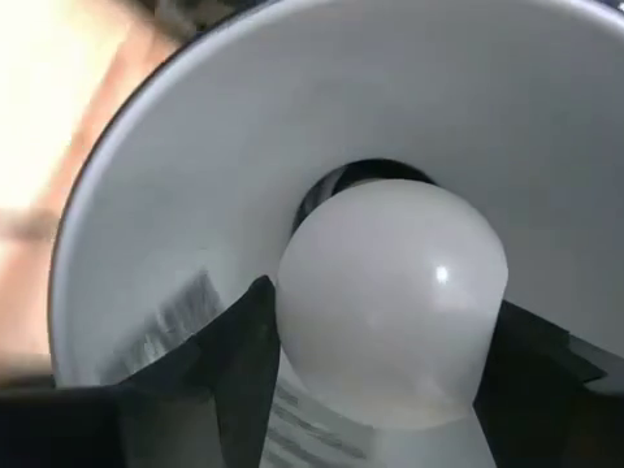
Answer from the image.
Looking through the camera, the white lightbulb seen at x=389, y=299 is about 0.081 metres away.
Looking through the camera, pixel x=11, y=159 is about 0.352 metres away.
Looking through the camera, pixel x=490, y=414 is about 0.082 metres away.
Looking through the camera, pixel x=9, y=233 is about 0.335 metres away.
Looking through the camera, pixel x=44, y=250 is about 0.349 metres away.
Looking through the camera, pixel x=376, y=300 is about 0.082 metres away.
